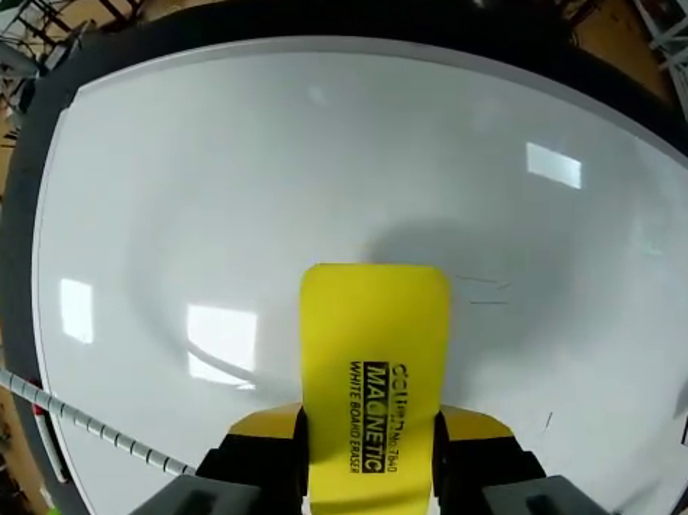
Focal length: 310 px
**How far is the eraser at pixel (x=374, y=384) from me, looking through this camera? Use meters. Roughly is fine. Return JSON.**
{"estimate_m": 0.09}

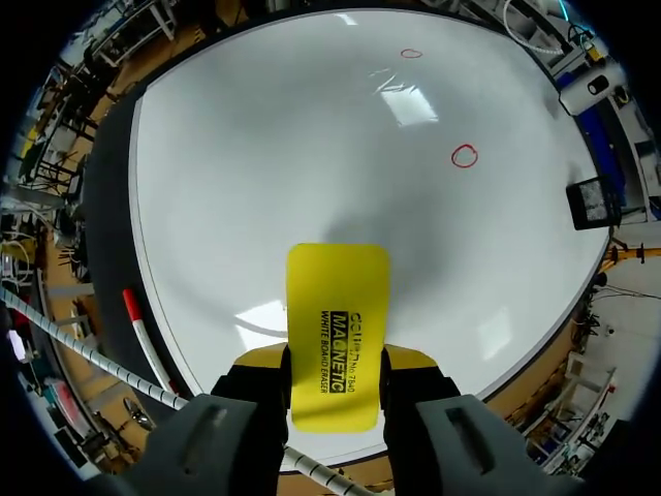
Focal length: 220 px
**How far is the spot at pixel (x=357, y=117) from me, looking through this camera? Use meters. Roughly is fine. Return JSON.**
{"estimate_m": 0.17}

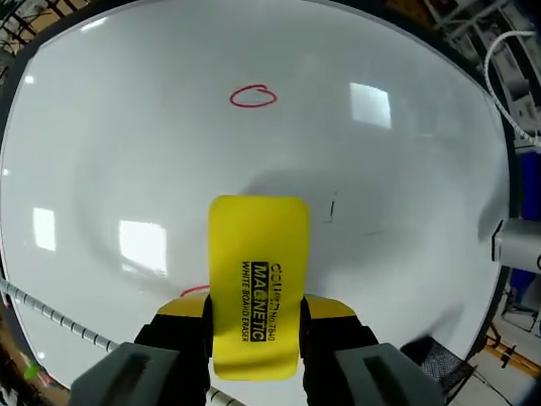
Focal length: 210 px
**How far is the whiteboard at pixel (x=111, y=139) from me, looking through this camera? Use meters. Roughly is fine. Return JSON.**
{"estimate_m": 0.14}

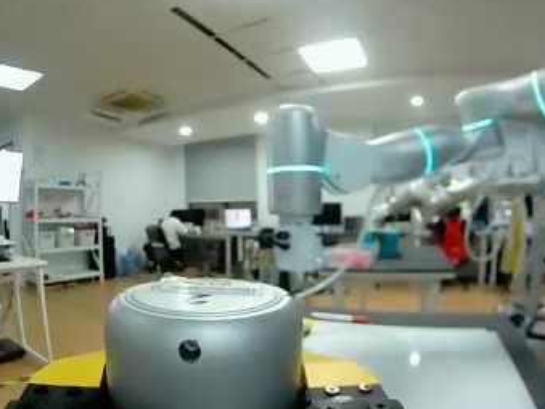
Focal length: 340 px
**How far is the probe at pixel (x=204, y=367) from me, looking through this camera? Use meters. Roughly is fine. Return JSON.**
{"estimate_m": 0.07}

